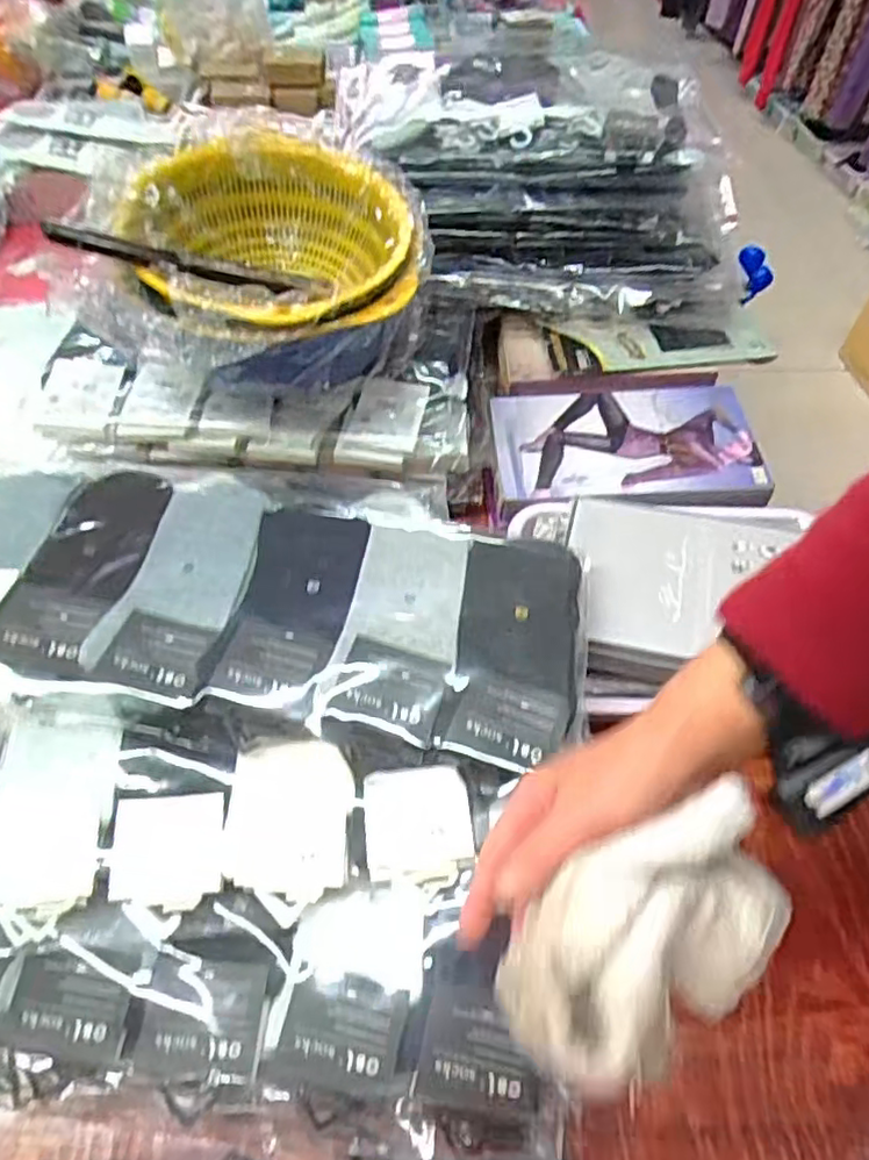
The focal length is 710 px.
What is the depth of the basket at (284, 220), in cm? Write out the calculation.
Opposite edges: (114, 231), (419, 231)
True size ≈ 28.2 cm
Size in the image = 419 - 114 = 305 px
Distance = focal length · true size / size in the image = 710 · 28.2 / 305 = 65.6 cm
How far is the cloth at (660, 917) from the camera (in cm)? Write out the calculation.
Opposite edges: (512, 1039), (754, 809)
True size ≈ 14.9 cm
Size in the image = √((754 - 512)² + (1039 - 809)²) = 334 px
Distance = focal length · true size / size in the image = 710 · 14.9 / 334 = 31.7 cm
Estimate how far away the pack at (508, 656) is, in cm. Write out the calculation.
Opposite edges: (541, 541), (498, 767)
True size ≈ 16.4 cm
Size in the image = √((541 - 498)² + (767 - 541)²) = 230 px
Distance = focal length · true size / size in the image = 710 · 16.4 / 230 = 50.6 cm
